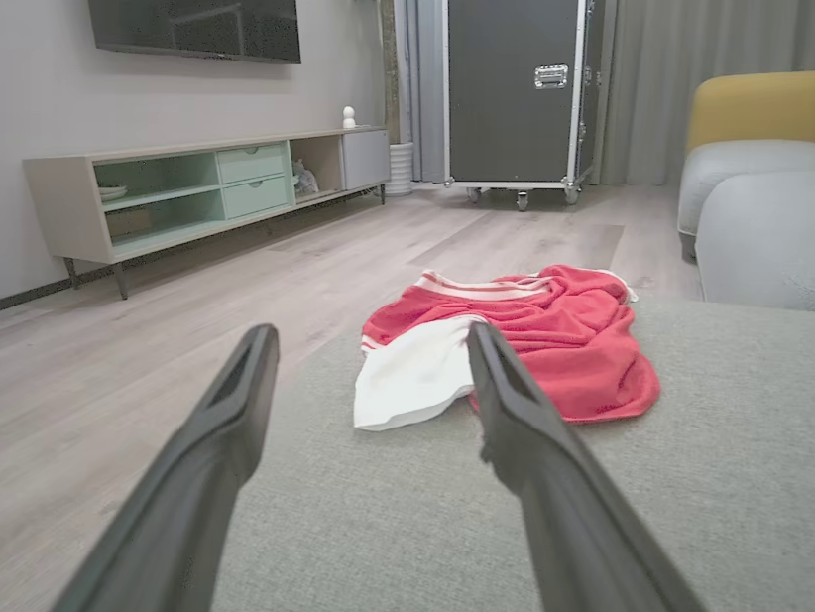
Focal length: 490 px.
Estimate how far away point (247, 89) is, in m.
2.533
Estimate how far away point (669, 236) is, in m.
2.061
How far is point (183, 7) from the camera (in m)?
2.034
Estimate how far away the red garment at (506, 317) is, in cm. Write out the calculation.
Real span ≈ 17.8 cm
Endpoints: (415, 284), (653, 370)
Apparent span = √((653 - 415)² + (370 - 284)²) = 253 px
Depth = focal length · real span / apparent span = 490 · 17.8 / 253 = 34.5 cm
